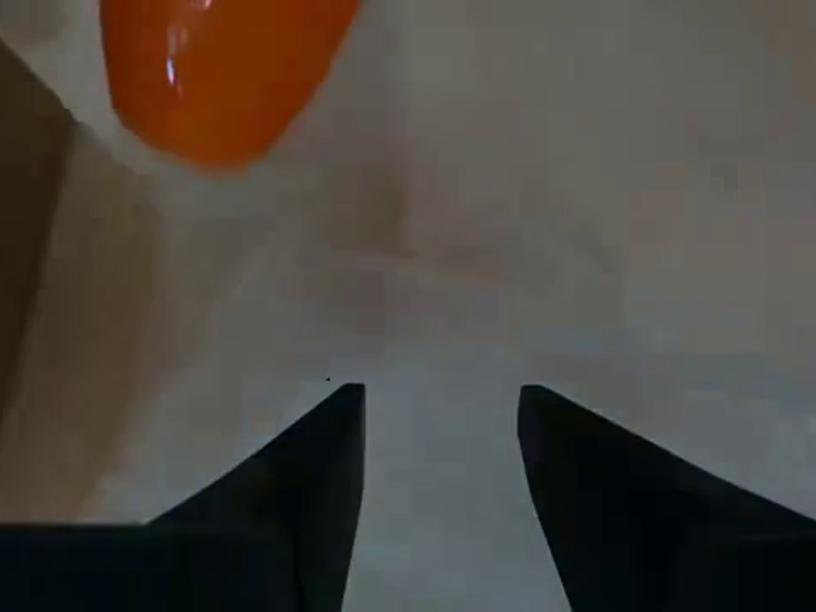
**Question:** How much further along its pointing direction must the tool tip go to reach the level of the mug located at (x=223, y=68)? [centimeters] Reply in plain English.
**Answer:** The forward distance from the fingertips along the tool axis to the mug located at (x=223, y=68) is 11.8 cm.

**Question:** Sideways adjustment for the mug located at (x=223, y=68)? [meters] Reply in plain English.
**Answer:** To be in line with the mug located at (x=223, y=68), the fingertips should slide 0.070 m to the left.

